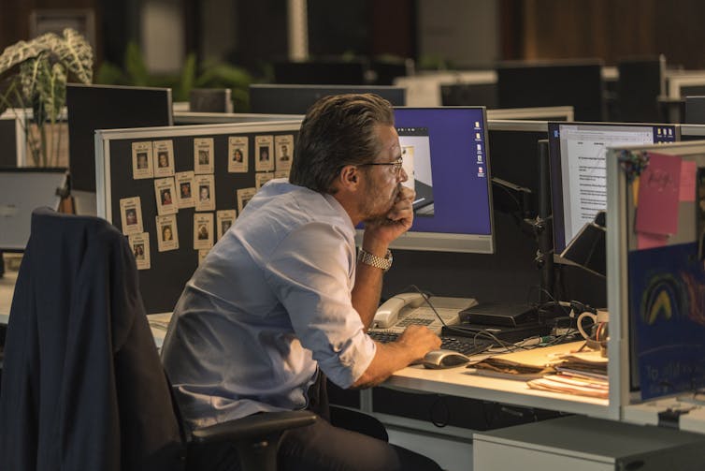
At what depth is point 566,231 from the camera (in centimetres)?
413

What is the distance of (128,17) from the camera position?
16.2 metres

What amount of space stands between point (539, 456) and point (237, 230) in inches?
28.3

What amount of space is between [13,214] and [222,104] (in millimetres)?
1549

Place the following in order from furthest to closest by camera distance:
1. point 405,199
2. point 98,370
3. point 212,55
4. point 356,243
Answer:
point 212,55, point 356,243, point 405,199, point 98,370

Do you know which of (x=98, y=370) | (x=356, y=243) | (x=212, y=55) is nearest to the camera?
(x=98, y=370)

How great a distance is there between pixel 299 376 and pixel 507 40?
43.8 feet

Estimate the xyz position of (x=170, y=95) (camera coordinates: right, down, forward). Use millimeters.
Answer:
(-514, -393, 5190)

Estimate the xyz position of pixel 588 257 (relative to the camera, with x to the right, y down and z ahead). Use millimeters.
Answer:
(479, 44, 3728)

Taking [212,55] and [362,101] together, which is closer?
[362,101]

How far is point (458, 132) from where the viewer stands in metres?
4.38

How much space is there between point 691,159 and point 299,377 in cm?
89

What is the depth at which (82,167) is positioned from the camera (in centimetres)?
522

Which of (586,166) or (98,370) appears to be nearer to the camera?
(98,370)

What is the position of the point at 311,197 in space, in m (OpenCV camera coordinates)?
(-0.08, -0.07, 3.54)

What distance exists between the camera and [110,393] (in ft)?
10.3

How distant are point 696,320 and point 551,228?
3.18 feet

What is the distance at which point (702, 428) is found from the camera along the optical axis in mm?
3038

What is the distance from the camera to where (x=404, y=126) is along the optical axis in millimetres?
4489

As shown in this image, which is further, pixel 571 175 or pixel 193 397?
pixel 571 175

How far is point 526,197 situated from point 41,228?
1.47 m

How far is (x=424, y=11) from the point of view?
17.2 meters

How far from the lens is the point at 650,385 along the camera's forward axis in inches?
125
